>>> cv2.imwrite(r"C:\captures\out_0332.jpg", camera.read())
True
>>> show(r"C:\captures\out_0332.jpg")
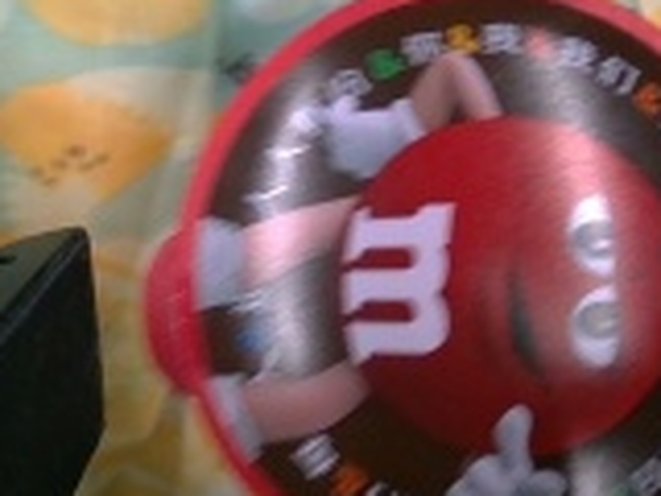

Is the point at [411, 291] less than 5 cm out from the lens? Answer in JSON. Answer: {"result": false}
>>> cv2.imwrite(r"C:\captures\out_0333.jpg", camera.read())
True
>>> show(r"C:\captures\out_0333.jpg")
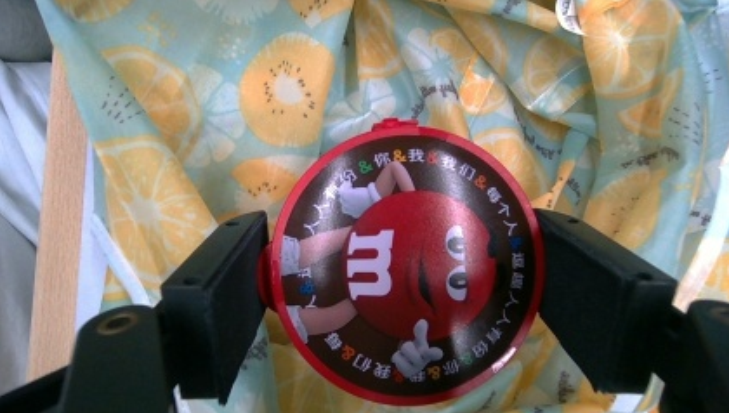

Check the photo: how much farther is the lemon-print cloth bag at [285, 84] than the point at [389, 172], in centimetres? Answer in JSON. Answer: {"result_cm": 7.1}
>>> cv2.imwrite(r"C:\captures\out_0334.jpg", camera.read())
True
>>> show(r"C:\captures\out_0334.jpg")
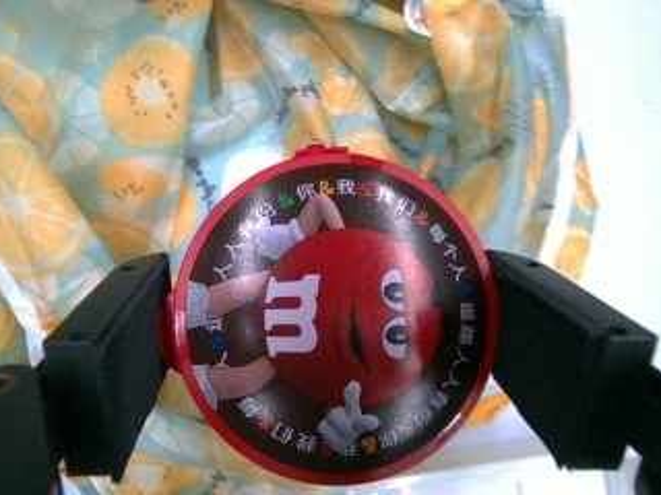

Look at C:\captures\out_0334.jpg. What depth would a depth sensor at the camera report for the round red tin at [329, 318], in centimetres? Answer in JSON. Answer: {"result_cm": 8.6}
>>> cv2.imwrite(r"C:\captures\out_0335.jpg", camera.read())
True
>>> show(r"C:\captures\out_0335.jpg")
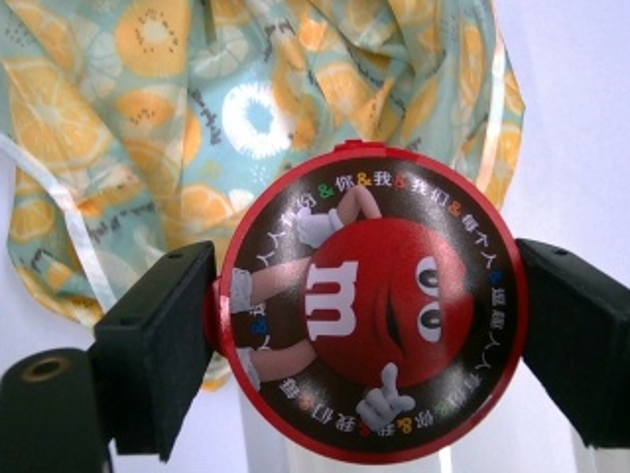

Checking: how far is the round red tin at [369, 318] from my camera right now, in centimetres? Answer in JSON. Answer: {"result_cm": 8.5}
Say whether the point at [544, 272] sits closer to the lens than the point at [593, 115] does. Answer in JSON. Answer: {"result": true}
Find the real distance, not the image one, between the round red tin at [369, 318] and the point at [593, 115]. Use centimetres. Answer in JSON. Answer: {"result_cm": 31.6}
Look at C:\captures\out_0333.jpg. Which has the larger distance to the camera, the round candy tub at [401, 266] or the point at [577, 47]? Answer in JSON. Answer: {"result": "point at [577, 47]"}
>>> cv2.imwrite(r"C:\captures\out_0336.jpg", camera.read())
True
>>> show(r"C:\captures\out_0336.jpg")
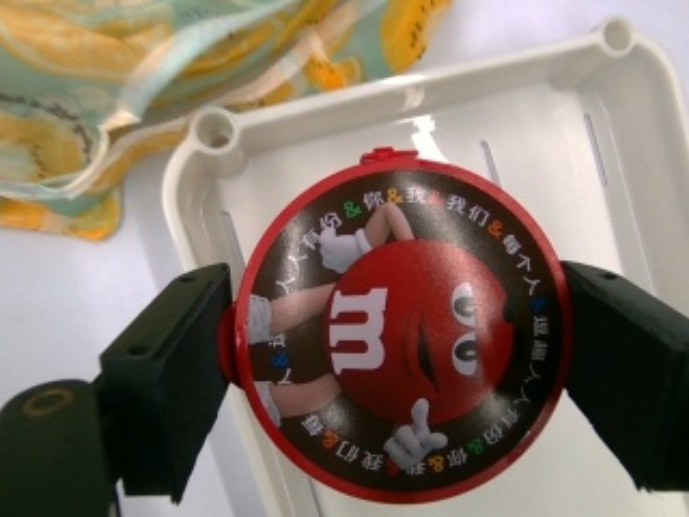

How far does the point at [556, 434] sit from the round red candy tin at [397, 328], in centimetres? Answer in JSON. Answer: {"result_cm": 17.7}
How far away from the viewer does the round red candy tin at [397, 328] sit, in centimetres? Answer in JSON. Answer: {"result_cm": 8.6}
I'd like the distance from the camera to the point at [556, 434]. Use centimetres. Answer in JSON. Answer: {"result_cm": 22.0}
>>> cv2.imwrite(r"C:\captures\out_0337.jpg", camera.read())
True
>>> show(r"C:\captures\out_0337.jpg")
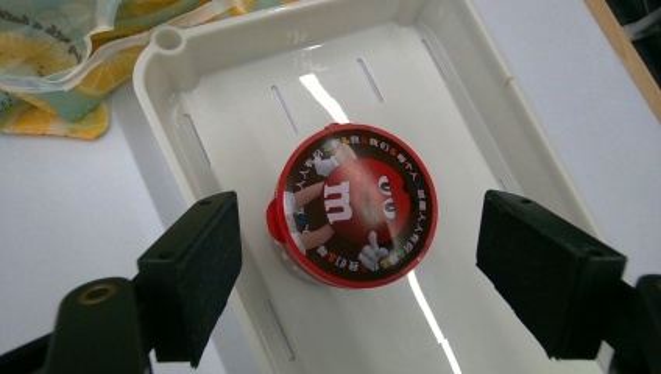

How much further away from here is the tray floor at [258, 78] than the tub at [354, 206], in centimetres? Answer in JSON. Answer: {"result_cm": 8.7}
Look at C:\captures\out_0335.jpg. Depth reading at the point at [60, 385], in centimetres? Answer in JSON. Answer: {"result_cm": 5.9}
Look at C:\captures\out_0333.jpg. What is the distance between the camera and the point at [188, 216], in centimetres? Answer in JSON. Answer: {"result_cm": 13.2}
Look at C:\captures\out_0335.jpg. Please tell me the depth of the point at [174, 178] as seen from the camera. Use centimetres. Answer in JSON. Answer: {"result_cm": 23.8}
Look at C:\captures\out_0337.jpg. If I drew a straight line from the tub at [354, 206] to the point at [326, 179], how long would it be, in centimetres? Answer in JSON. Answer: {"result_cm": 1.4}
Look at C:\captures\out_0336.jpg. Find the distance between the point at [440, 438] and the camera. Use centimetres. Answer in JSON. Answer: {"result_cm": 8.6}
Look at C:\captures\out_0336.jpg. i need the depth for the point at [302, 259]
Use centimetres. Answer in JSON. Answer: {"result_cm": 8.6}
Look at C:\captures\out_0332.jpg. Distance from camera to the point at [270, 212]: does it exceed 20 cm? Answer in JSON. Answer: {"result": false}
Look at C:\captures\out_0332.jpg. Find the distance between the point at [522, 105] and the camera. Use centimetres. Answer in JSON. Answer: {"result_cm": 8.7}
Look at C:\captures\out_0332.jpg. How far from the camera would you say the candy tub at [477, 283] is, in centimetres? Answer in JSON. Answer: {"result_cm": 8.8}
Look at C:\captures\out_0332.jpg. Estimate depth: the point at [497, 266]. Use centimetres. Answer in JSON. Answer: {"result_cm": 8.8}
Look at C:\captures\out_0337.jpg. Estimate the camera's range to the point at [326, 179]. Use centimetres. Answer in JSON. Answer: {"result_cm": 12.8}
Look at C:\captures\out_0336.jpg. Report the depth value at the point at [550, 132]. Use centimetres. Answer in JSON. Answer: {"result_cm": 21.9}
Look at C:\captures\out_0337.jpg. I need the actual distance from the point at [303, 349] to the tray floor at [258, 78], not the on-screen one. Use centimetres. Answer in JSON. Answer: {"result_cm": 16.3}
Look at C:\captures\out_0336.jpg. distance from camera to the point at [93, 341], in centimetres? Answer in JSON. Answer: {"result_cm": 18.7}
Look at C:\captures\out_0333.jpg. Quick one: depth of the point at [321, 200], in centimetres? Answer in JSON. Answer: {"result_cm": 8.7}
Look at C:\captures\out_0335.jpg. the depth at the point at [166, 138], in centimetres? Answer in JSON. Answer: {"result_cm": 23.8}
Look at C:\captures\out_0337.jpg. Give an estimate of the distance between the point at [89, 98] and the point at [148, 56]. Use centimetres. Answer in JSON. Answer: {"result_cm": 4.1}
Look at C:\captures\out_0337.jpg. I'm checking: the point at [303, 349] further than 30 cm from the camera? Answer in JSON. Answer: {"result": false}
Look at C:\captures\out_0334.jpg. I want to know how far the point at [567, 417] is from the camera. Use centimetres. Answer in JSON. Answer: {"result_cm": 7.6}
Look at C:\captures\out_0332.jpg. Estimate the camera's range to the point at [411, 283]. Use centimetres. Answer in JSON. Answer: {"result_cm": 8.8}
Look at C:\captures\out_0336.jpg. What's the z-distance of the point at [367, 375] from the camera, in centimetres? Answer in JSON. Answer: {"result_cm": 8.6}
